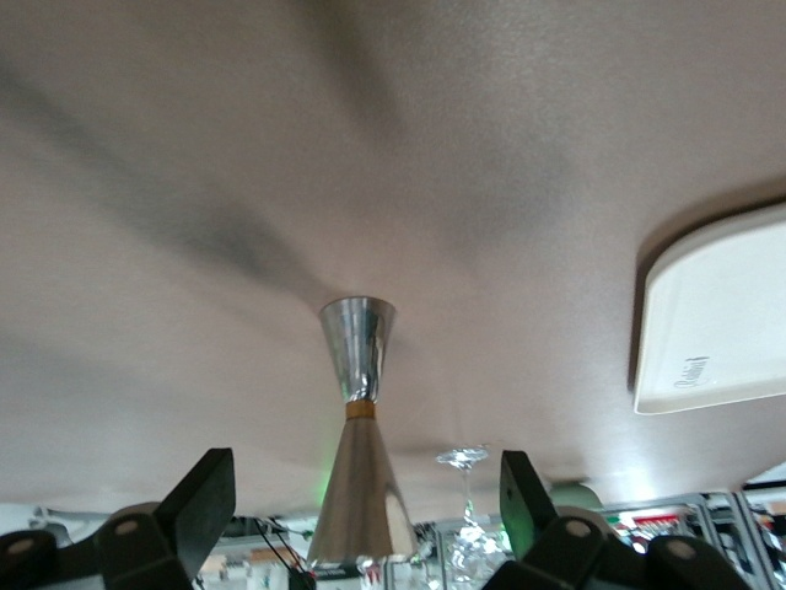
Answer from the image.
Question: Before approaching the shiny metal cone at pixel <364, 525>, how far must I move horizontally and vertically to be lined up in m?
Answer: 0.002 metres left, then 0.027 metres down

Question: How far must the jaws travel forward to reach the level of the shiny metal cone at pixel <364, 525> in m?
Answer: 0.017 metres

